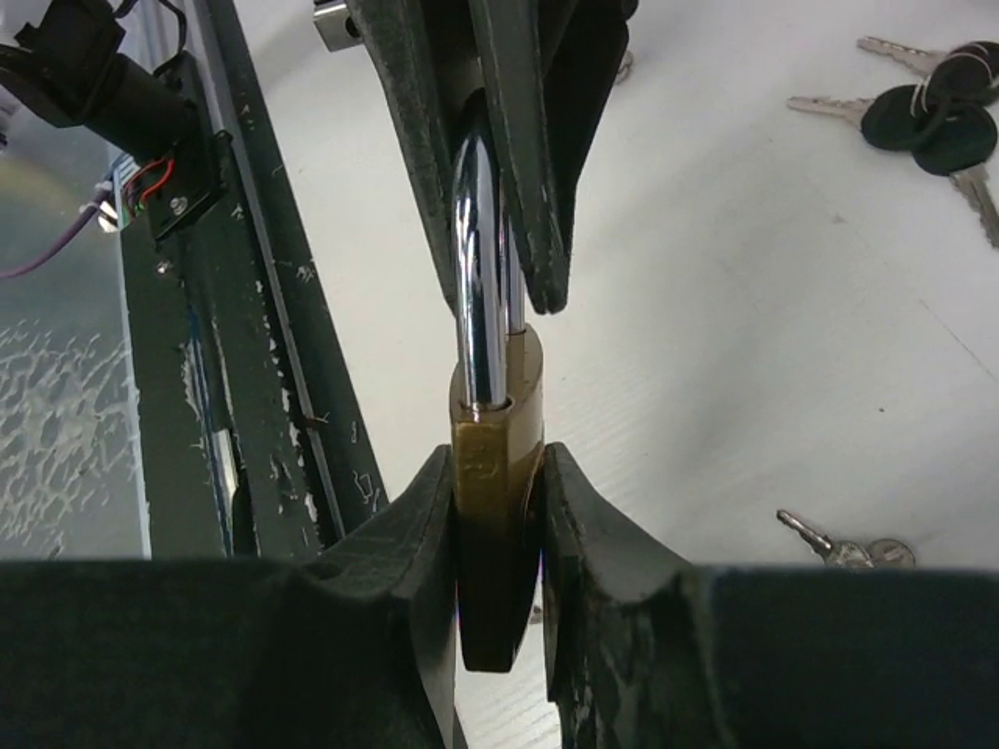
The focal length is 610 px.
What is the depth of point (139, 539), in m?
0.372
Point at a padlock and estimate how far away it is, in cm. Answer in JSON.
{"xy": [497, 428], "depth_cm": 10.3}
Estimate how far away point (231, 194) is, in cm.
44.6
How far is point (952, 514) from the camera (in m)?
0.199
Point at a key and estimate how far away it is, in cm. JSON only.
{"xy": [848, 554], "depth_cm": 20.7}
